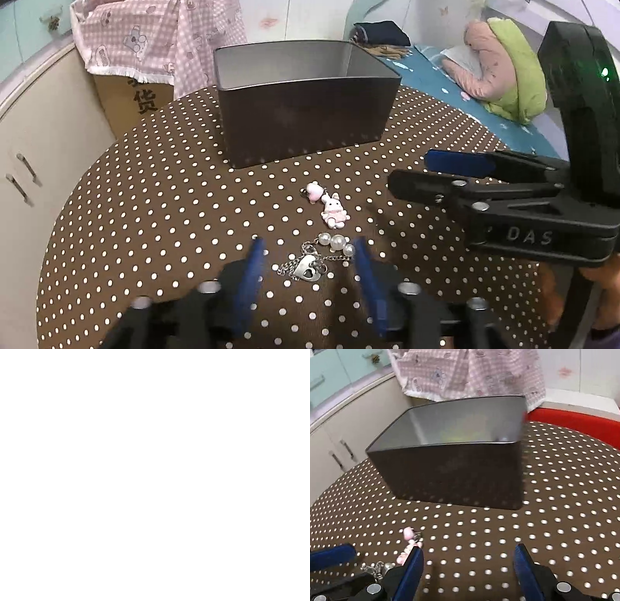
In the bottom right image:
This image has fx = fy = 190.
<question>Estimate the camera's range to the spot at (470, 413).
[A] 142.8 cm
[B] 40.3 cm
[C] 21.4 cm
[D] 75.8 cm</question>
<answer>C</answer>
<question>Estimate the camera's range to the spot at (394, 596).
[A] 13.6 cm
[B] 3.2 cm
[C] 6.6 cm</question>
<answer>C</answer>
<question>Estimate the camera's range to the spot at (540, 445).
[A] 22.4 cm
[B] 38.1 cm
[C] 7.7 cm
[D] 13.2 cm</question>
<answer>A</answer>
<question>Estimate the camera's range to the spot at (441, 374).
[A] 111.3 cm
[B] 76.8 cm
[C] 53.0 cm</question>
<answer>B</answer>
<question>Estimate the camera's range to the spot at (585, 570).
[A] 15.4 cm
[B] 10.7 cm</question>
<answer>B</answer>
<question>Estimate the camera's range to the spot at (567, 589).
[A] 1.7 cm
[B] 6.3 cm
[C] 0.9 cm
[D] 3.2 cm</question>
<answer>B</answer>
